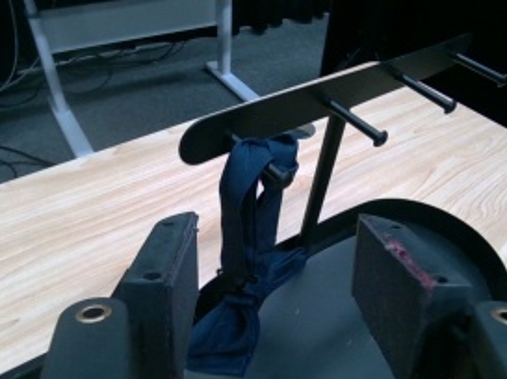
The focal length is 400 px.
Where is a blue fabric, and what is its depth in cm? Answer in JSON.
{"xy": [259, 266], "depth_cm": 21.6}
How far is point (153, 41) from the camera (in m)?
1.983
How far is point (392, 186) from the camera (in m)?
0.453
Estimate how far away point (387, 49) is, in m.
1.312
